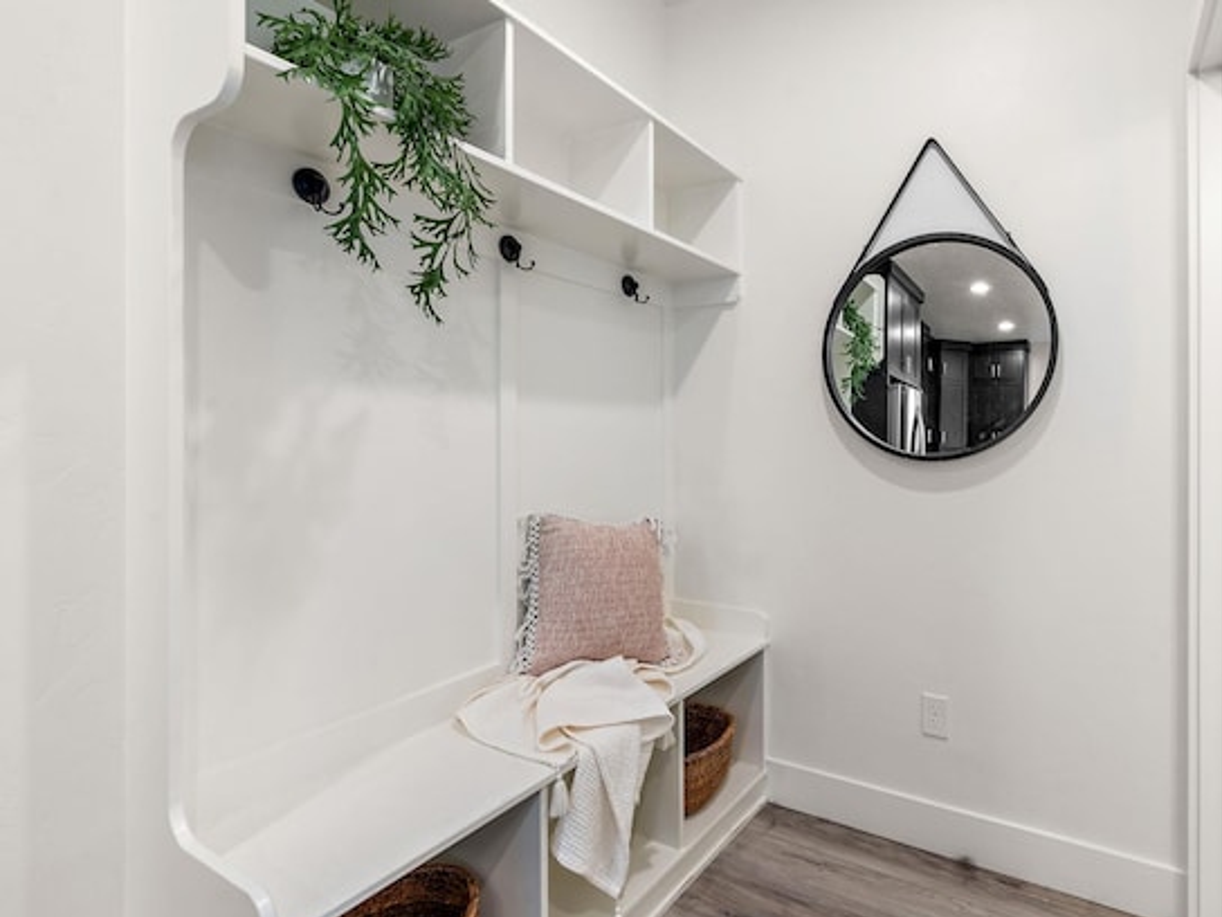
The pink knit throw pillow width?

0.4 metres

If you measured the white baseboard trim with a tape, what would you get along its longest side?

1.0 metres

Along the viewing direction, how far away is the pink knit throw pillow?

1.8 metres

Roughly how far is the woven seagrass basket at (706, 754) from the white baseboard trim at (989, 843) in the actual scene?

0.7 metres

Distance of the white baseboard trim from the lens?

1.9 metres

For this image, determine the depth of the woven seagrass basket at (706, 754).

1.9 metres

